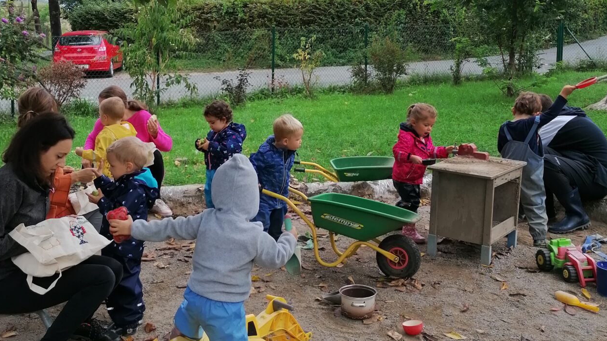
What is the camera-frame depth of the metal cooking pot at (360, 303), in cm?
414.8
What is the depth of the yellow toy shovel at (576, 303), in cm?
441.8
